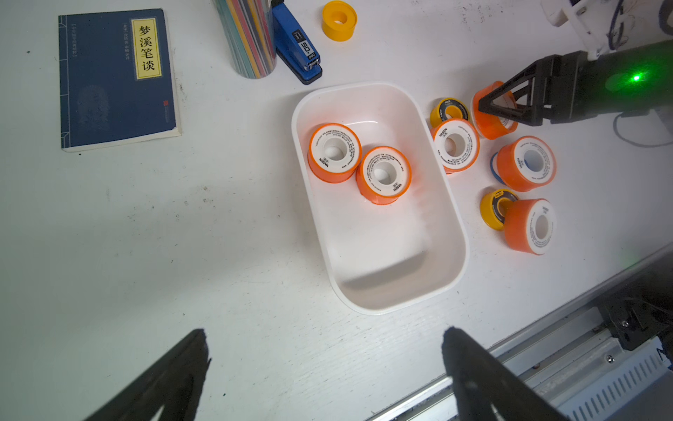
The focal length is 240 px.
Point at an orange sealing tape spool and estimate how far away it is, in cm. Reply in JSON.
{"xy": [335, 149], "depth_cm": 32.1}
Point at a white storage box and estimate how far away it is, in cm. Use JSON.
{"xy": [396, 249], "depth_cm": 31.6}
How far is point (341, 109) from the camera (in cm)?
31.4
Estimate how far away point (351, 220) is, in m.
0.32
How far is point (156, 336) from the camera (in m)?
0.26
